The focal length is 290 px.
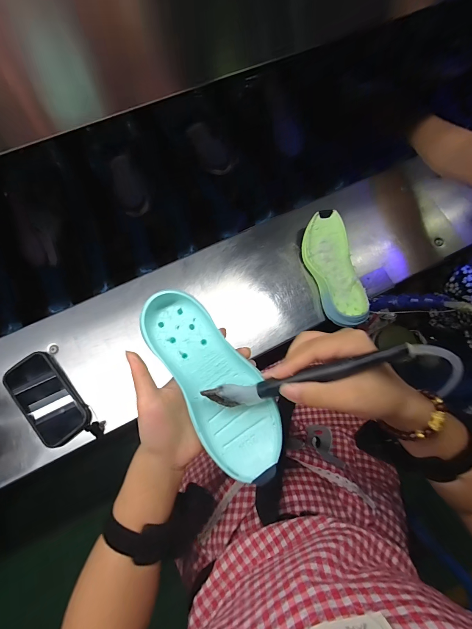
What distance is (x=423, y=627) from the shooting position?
16.8 centimetres

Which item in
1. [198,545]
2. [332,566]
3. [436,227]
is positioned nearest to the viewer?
[332,566]

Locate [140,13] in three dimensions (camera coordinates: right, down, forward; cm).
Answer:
(-16.4, -51.6, 48.8)

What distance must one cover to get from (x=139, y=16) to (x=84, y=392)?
2.162 ft

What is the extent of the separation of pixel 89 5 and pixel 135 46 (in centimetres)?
8.1

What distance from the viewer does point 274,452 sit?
0.264m

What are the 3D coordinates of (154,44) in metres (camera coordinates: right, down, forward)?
(-0.151, -0.499, 0.527)

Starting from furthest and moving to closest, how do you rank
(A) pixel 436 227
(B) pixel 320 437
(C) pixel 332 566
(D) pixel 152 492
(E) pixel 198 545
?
(A) pixel 436 227, (B) pixel 320 437, (E) pixel 198 545, (D) pixel 152 492, (C) pixel 332 566

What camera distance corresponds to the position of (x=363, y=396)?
220mm

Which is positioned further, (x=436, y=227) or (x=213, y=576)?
(x=436, y=227)

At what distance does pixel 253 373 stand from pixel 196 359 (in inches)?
2.29

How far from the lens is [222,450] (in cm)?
27.2

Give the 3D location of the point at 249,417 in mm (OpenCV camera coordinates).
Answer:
(13, 102, 281)

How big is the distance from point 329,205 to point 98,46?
0.517 m

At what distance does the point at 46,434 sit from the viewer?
470mm

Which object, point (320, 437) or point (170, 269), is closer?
point (320, 437)

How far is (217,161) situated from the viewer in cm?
60.3

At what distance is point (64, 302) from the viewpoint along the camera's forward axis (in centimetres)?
58.5

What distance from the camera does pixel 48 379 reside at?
492 mm

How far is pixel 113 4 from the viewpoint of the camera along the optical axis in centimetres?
46.7

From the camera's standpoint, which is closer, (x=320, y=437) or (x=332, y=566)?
(x=332, y=566)

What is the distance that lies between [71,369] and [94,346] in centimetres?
5.5

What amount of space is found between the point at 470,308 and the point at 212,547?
0.463 meters
